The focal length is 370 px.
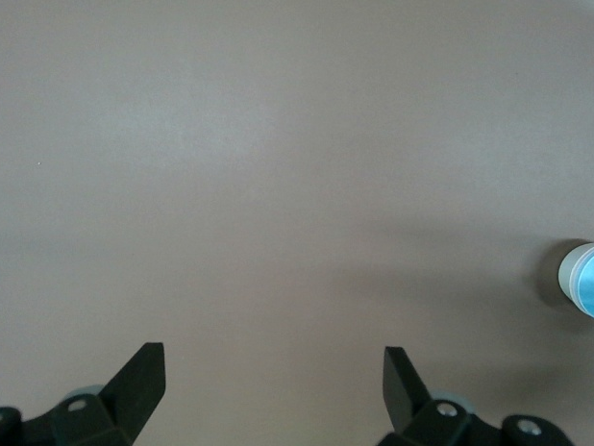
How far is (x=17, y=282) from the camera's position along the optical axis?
0.625 metres

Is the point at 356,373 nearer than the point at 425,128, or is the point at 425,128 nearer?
the point at 425,128

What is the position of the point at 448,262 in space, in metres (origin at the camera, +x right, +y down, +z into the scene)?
(0.242, 0.064, 0.593)

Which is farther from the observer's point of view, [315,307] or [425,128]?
[315,307]

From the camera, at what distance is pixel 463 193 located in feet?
1.901

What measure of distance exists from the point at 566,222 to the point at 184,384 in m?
0.680

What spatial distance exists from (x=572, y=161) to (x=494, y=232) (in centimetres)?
15.6

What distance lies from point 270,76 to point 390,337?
0.459 m

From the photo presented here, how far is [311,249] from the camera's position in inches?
23.58

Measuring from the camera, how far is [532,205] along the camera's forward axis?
57.7 centimetres

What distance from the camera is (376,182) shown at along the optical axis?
0.583m

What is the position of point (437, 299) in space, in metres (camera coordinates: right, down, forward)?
(0.228, 0.124, 0.600)

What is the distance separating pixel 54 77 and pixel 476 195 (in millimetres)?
686

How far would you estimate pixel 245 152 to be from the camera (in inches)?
23.06

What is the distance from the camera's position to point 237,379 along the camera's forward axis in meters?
0.630

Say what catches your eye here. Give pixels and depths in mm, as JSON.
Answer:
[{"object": "blue bowl", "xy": [585, 281], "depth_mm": 520}]

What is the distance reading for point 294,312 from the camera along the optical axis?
61.2 centimetres
